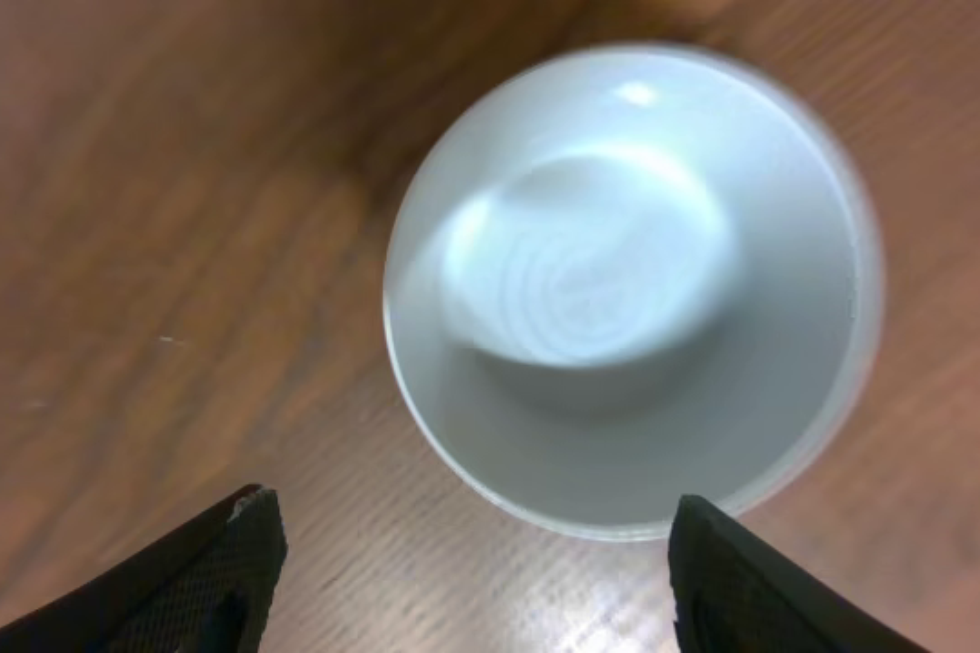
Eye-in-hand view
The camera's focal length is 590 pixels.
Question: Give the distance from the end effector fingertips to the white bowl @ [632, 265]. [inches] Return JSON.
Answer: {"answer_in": 4.6}

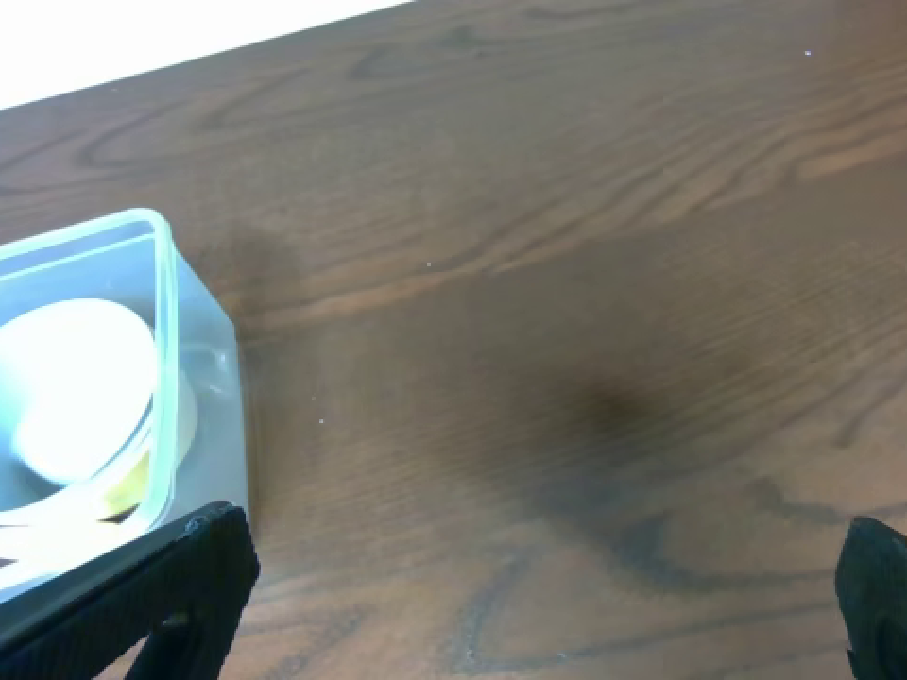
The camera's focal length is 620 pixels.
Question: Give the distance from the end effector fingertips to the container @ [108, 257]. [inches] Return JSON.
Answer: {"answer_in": 13.2}

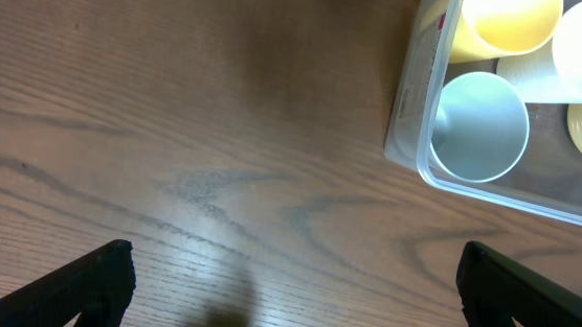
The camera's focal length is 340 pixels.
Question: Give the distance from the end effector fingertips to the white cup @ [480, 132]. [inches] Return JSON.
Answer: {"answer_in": 9.4}

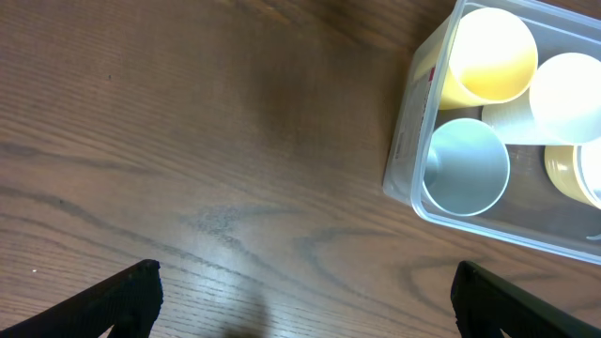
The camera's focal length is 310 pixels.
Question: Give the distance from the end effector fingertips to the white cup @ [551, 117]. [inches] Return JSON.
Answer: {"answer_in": 10.5}

